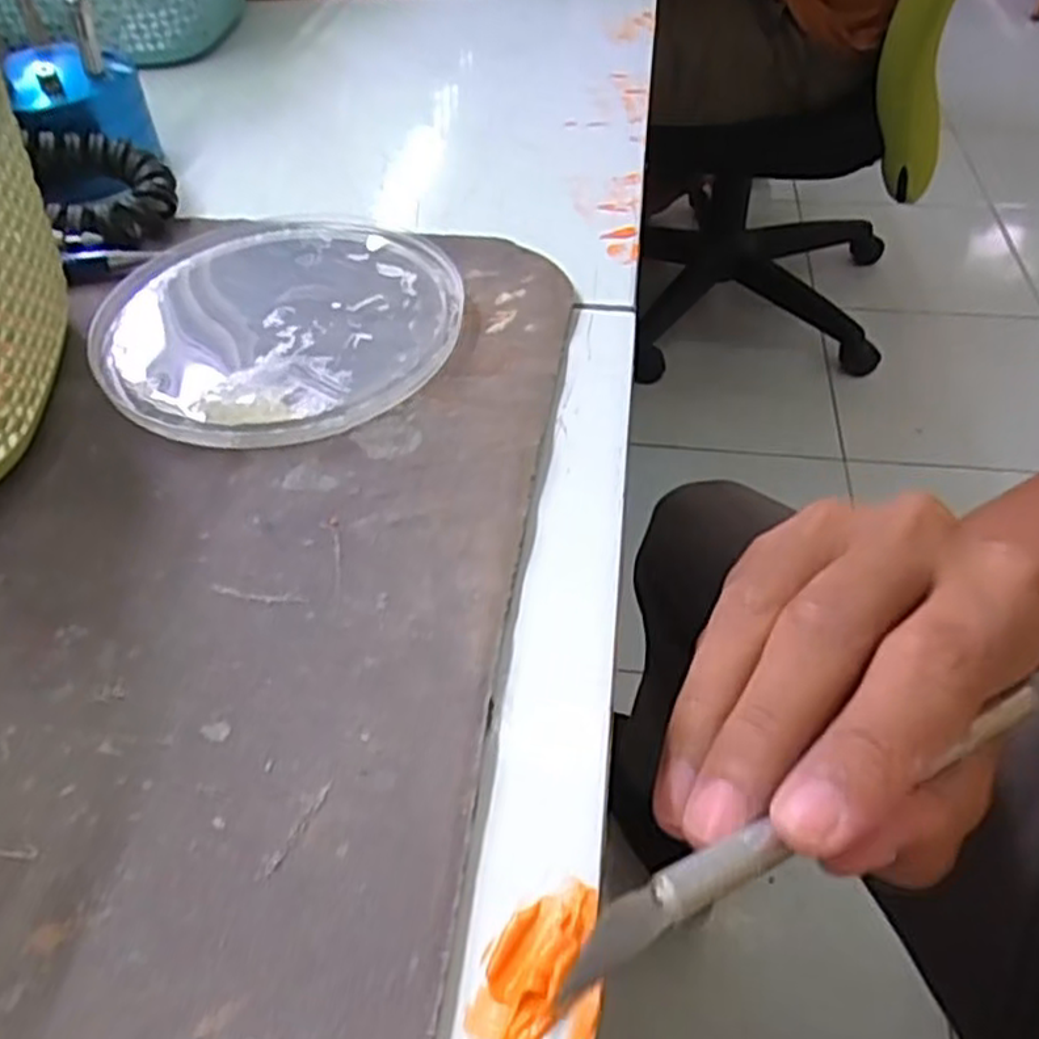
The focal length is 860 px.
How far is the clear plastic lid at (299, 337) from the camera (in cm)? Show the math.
Edges: (87, 334), (460, 334)
Actual span ~ 11.0 cm
Apparent span = 460 - 87 = 373 px
Distance from the camera = focal length * actual span / apparent span = 860 * 11.0 / 373 = 25.4 cm
